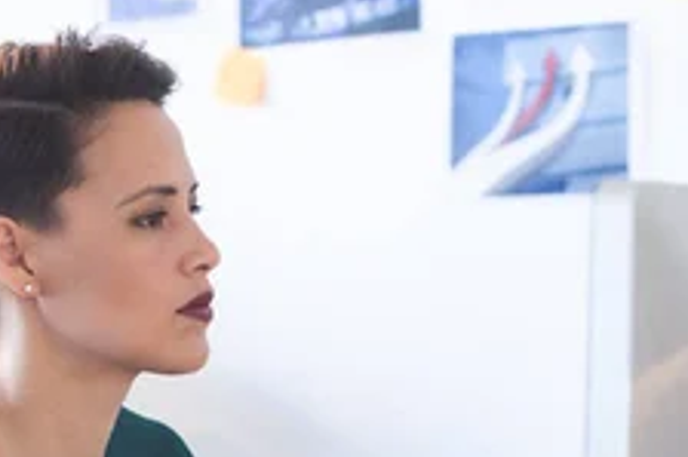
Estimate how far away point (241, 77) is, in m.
2.95
